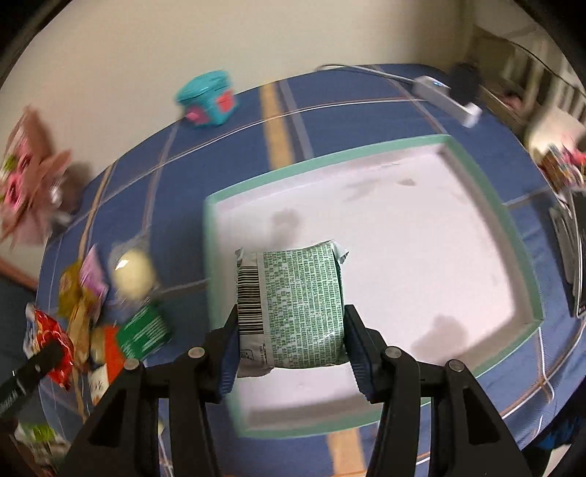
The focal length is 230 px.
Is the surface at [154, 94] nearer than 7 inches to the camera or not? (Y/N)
N
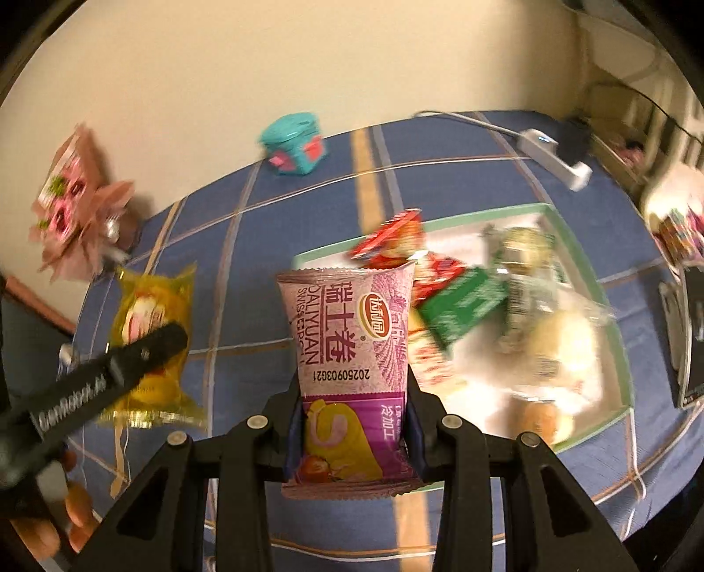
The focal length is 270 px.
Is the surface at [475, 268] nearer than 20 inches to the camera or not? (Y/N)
Y
